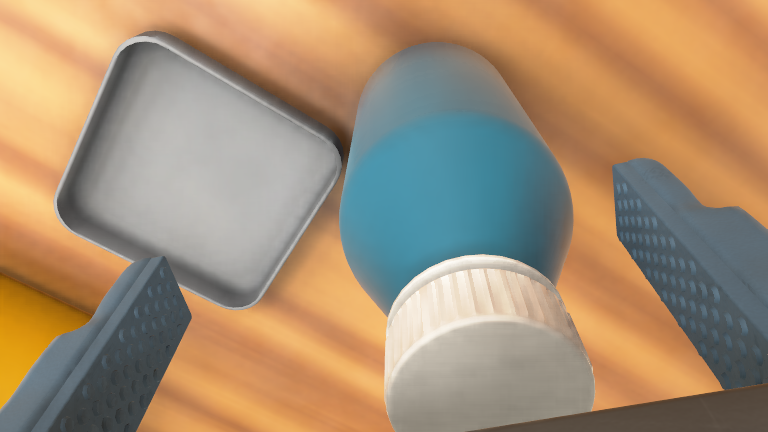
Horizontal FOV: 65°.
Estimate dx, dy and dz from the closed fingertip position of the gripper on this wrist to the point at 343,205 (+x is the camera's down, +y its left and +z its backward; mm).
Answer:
(-10, 12, -13)

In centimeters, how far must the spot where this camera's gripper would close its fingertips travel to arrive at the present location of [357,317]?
16.5

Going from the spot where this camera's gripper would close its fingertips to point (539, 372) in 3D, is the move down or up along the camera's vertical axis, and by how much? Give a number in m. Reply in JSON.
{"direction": "down", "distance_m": 0.020}

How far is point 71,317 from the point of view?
0.980 feet

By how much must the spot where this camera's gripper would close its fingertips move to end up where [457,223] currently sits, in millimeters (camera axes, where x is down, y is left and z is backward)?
(-6, -15, 20)

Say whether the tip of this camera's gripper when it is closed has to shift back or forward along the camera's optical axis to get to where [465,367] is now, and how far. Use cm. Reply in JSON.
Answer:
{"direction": "back", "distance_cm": 4.7}

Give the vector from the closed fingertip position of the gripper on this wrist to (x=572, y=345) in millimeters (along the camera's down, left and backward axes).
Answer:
(15, -31, 49)

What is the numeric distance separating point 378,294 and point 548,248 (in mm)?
41

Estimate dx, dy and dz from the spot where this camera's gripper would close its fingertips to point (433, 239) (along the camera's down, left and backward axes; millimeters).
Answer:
(-2, -10, 21)

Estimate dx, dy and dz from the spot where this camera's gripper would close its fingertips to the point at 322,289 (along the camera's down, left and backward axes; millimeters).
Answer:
(29, 32, -151)

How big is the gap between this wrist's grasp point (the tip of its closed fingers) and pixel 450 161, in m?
0.026

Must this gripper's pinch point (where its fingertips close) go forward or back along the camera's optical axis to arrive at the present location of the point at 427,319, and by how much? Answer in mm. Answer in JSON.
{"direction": "back", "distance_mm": 46}

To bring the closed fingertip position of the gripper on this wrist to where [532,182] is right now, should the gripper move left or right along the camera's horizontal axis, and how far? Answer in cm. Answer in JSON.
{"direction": "right", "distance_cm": 3.5}

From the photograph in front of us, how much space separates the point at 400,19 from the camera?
0.804ft

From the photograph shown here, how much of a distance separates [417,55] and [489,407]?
15.0 centimetres

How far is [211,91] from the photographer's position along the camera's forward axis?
0.257 metres

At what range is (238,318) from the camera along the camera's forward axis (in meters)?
0.312

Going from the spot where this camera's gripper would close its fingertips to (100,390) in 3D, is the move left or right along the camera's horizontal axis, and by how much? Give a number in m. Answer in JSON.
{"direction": "left", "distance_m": 0.056}

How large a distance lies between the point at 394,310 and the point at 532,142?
0.062 m

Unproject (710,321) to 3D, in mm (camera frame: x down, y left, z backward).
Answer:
(17, -54, -100)
